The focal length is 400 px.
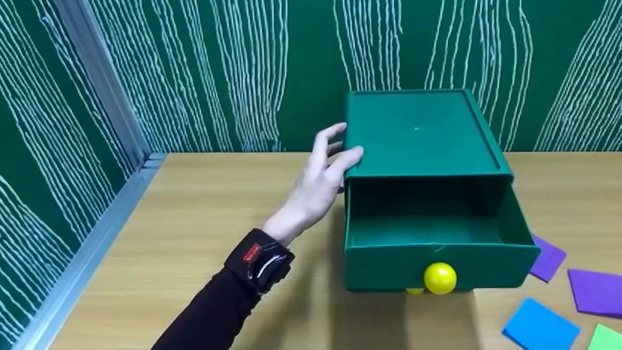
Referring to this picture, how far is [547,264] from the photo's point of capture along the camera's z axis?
22.64 inches

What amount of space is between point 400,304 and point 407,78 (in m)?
0.43

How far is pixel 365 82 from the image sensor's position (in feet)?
2.55

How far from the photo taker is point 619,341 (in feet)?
1.52

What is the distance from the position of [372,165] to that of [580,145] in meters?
0.64

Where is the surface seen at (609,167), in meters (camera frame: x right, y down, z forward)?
(0.589, -0.016, 0.735)

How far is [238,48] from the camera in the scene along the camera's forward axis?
76.8 cm

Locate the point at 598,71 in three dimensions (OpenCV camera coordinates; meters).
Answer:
(0.542, -0.196, 0.718)

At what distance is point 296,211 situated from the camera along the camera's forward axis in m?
0.43

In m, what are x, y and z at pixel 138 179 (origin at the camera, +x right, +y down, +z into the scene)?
(-0.366, 0.012, 0.881)

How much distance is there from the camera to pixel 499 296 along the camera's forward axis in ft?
1.78

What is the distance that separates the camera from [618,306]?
502 millimetres

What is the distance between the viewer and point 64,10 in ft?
2.43

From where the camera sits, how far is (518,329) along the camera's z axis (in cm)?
49.1
